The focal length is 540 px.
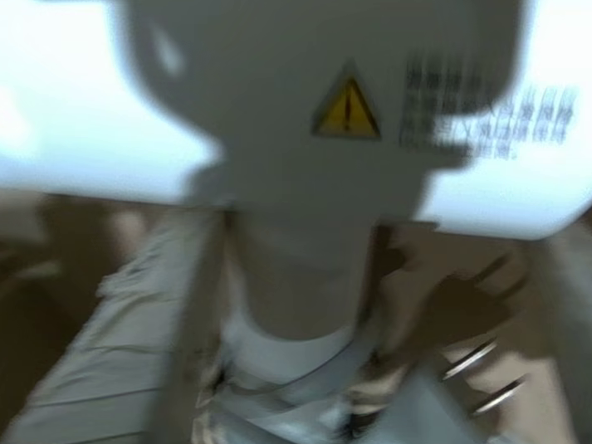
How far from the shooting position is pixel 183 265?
0.325 feet

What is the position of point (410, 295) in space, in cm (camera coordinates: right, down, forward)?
(3.9, 2.5, 18.0)

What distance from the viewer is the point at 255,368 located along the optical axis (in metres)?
0.141

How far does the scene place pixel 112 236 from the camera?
0.184 metres

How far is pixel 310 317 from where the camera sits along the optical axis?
0.420 feet

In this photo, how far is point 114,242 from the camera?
186 millimetres

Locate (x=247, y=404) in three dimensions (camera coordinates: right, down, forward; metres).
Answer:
(-0.013, 0.049, 0.144)

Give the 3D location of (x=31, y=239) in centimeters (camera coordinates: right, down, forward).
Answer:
(-9.1, 0.6, 18.9)

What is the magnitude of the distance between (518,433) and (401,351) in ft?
0.239

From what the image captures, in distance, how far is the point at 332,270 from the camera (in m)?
0.118

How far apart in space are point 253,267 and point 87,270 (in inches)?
3.87

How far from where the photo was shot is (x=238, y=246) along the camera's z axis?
0.117 meters

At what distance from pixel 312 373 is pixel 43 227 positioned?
0.107 m

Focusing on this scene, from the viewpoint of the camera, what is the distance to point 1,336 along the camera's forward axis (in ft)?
0.601

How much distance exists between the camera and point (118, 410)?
74 millimetres
